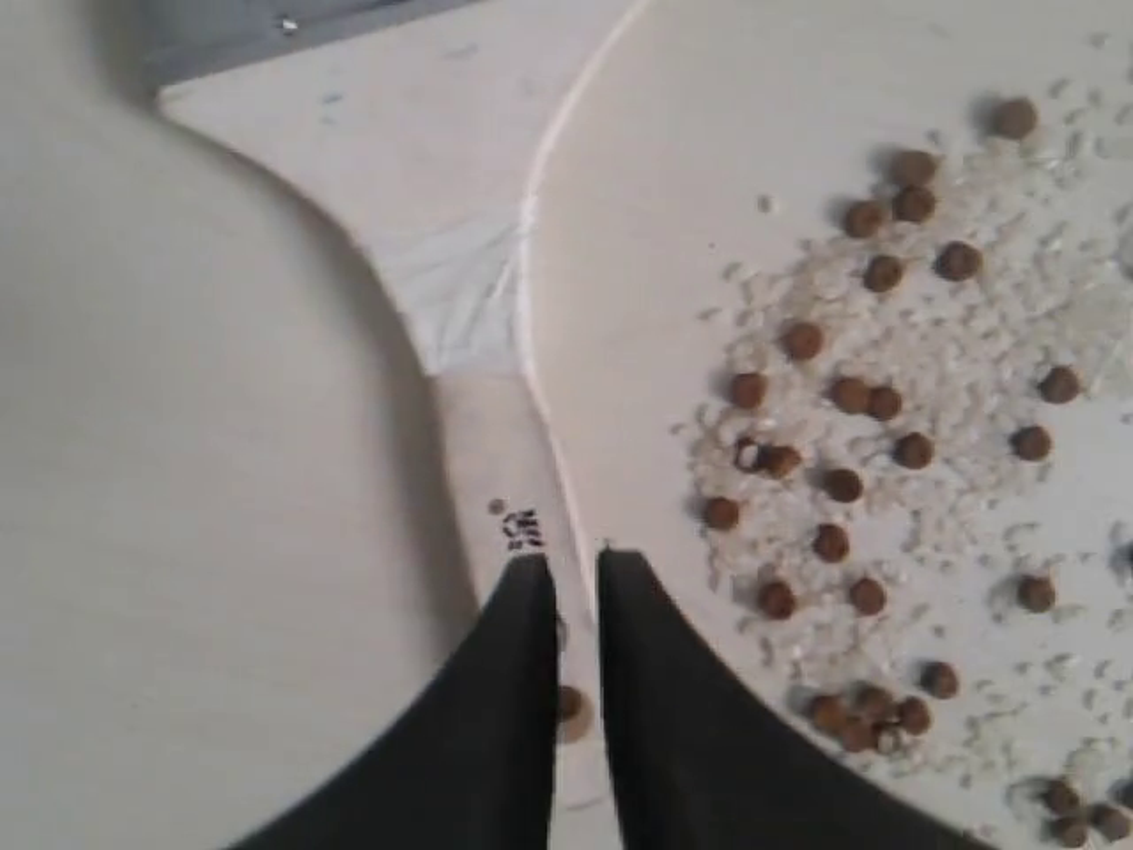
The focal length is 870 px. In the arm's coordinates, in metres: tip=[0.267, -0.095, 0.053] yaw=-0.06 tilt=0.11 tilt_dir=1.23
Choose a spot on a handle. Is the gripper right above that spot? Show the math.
Handle: at (514, 509)
Where the gripper would land: (561, 454)
Gap right in the picture ≈ -0.010 m
Gap up in the picture ≈ -0.013 m
Picture right, in the arm's axes = (cos(yaw), sin(yaw)) = (cos(-0.06), sin(-0.06)) = (0.998, -0.060)
Picture up, in the arm's axes = (-sin(yaw), cos(yaw)) = (0.060, 0.998)
Move = gap right · picture right + gap up · picture up = -0.010 · (0.998, -0.060) + (-0.013) · (0.060, 0.998) = (-0.011, -0.012) m
Goal = tip + move = (0.267, -0.095) + (-0.011, -0.012) = (0.256, -0.107) m
Length of the move = √((-0.011)² + (-0.012)²) = 0.016 m
Lined up (within 0.02 m)? 0.016 < 0.02, so yes
